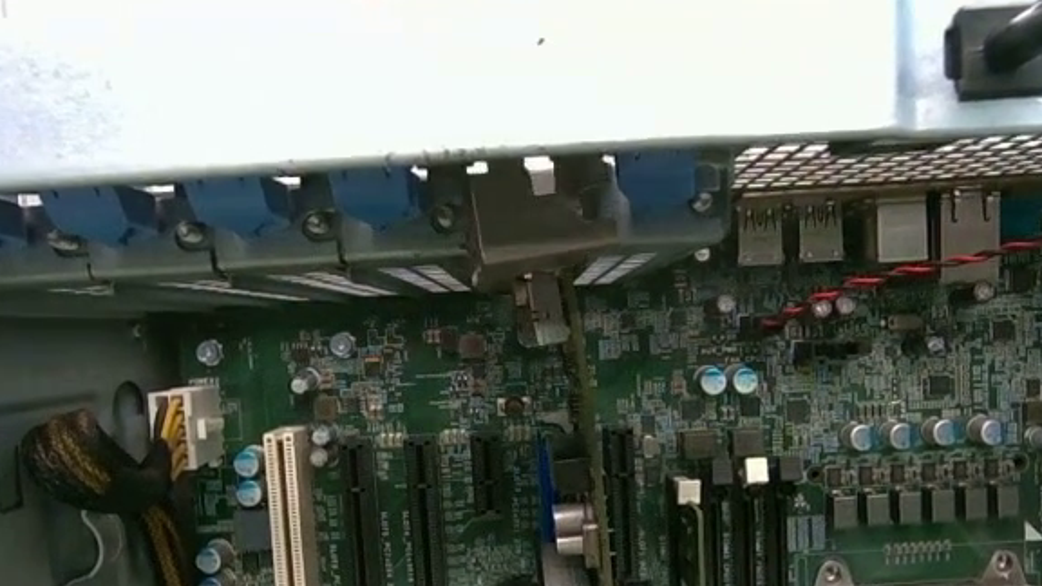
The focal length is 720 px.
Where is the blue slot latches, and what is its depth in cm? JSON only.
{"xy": [232, 210], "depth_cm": 10.2}
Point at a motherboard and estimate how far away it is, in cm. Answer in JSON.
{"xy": [865, 382], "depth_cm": 22.4}
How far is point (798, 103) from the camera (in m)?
0.073
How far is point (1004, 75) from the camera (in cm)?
7.3
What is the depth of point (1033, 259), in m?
0.223
